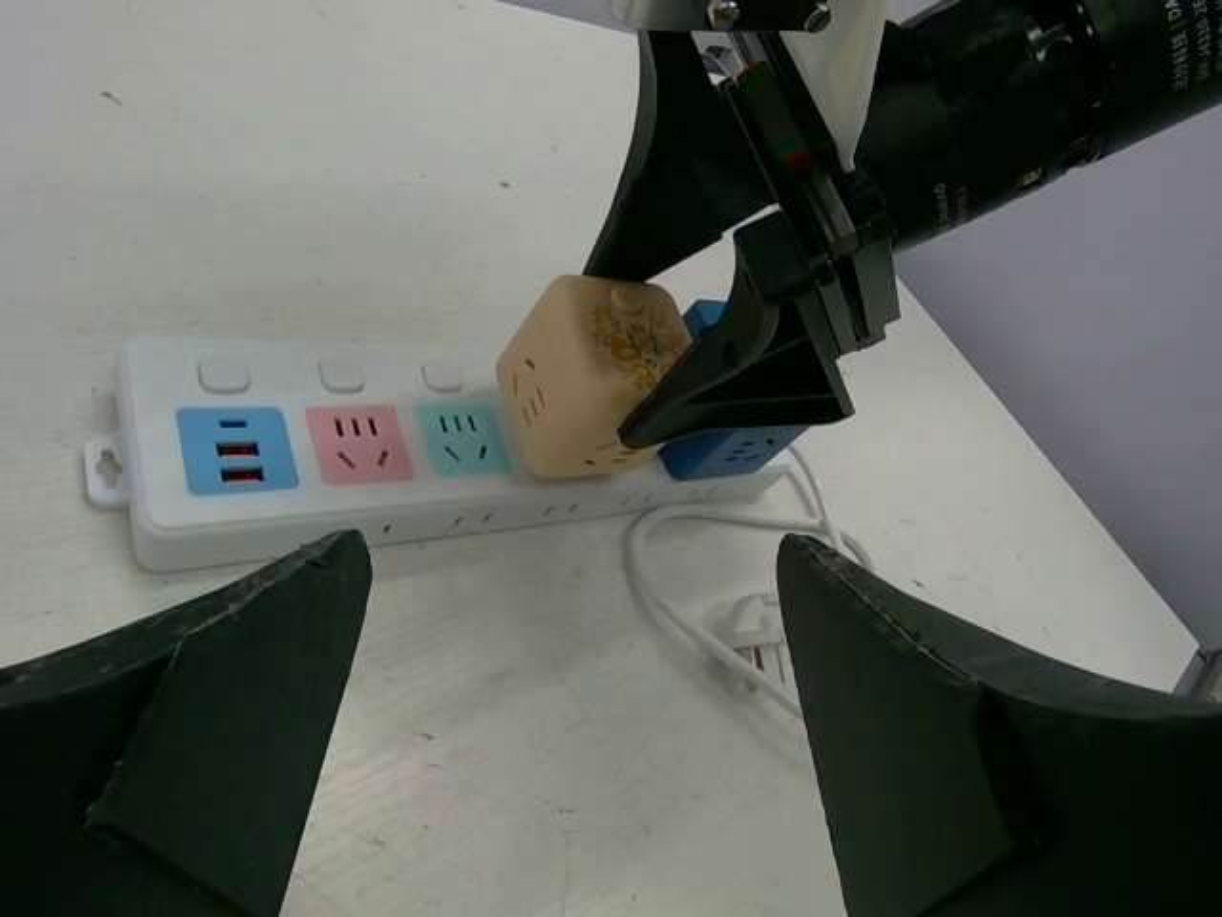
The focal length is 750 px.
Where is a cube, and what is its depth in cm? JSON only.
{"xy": [590, 377], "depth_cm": 25.3}
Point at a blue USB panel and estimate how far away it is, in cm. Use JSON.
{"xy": [237, 451], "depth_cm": 25.0}
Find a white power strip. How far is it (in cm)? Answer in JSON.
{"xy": [153, 516], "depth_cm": 22.5}
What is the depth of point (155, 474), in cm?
23.2
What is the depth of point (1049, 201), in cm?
63.1
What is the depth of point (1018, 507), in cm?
55.8
